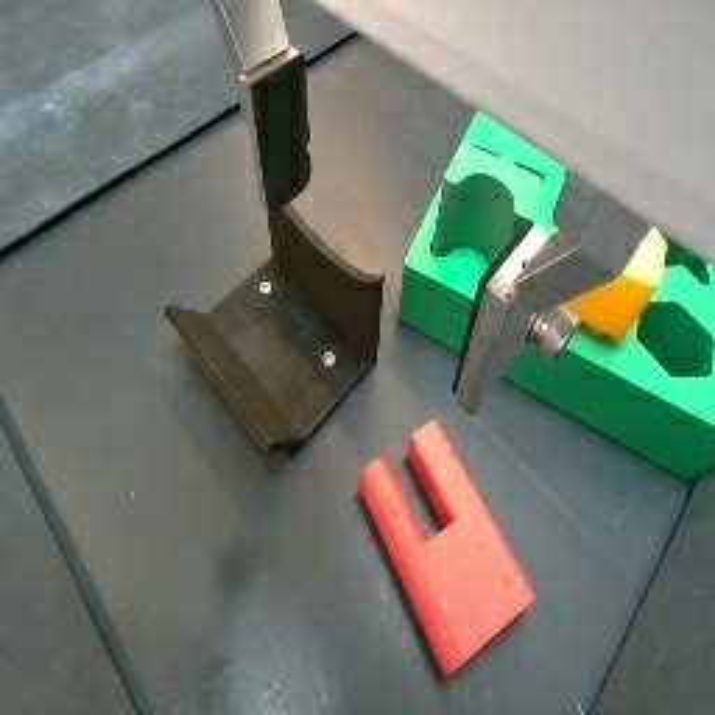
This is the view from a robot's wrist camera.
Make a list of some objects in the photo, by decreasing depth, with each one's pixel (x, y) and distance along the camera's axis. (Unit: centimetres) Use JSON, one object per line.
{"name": "black metal bracket", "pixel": [300, 333], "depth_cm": 34.6}
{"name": "green block with holes", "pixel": [652, 392], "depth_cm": 27.7}
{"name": "yellow block", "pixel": [613, 308], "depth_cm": 27.1}
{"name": "red plastic block", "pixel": [465, 582], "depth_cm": 24.9}

